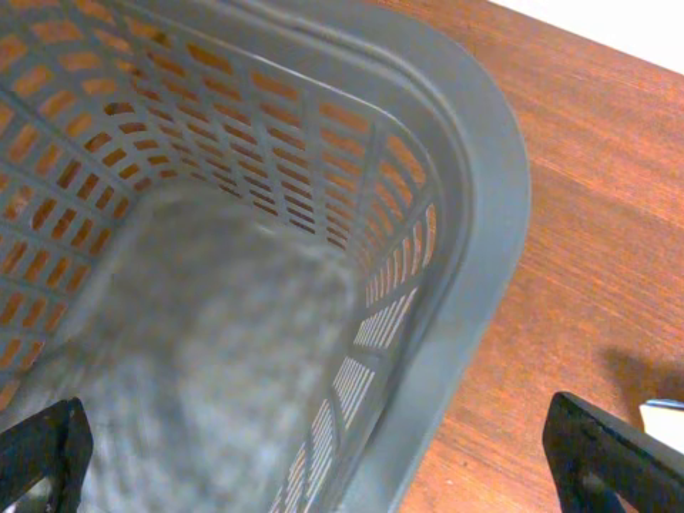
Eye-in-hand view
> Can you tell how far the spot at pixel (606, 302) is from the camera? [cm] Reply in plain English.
From where the picture was taken, the spot at pixel (606, 302) is about 41.8 centimeters away.
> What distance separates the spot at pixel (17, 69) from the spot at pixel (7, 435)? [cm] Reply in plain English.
Between the spot at pixel (17, 69) and the spot at pixel (7, 435), the distance is 25.0 centimeters.
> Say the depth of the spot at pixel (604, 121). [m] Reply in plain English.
From where the picture was taken, the spot at pixel (604, 121) is about 0.457 meters away.
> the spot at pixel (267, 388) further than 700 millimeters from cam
No
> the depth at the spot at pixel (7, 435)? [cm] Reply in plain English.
The spot at pixel (7, 435) sits 7.5 centimeters from the camera.
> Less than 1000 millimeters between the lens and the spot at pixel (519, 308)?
Yes
